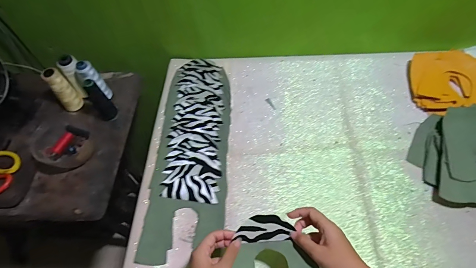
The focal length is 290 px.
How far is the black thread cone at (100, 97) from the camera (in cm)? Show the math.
Edges: (86, 79), (113, 118)
Real size ≈ 10.7 cm
Size in the image = √((113 − 86)² + (118 − 79)²) = 47 px
Distance = focal length × real size / size in the image = 290 × 10.7 / 47 = 66.0 cm
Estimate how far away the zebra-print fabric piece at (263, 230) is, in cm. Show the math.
Edges: (234, 233), (295, 229)
Real size ≈ 9.3 cm
Size in the image = √((295 − 234)² + (233 − 229)²) = 61 px
Distance = focal length × real size / size in the image = 290 × 9.3 / 61 = 44.2 cm
